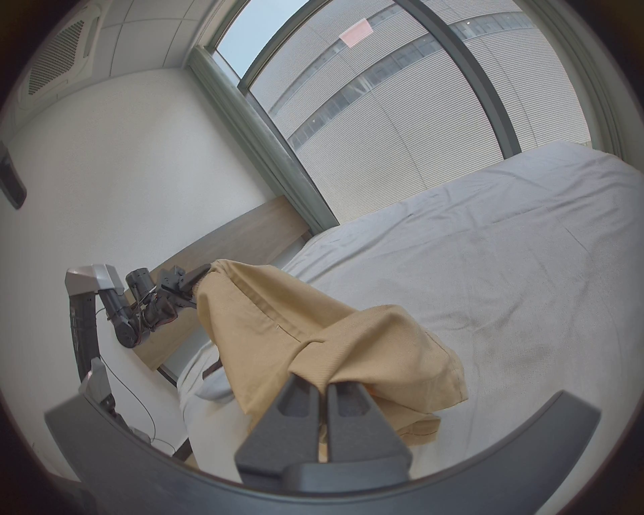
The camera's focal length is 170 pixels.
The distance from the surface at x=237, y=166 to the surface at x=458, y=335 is 1.68 metres.
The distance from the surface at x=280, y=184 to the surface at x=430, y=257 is 1.32 metres.
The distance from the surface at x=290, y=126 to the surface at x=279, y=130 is 0.14 metres.
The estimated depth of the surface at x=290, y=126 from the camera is 1.24 metres.
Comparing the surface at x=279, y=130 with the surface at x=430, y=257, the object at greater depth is the surface at x=279, y=130.
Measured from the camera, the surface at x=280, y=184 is 1.39 metres away.
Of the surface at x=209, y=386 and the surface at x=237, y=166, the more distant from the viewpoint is the surface at x=237, y=166.
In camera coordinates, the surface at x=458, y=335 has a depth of 0.21 metres.
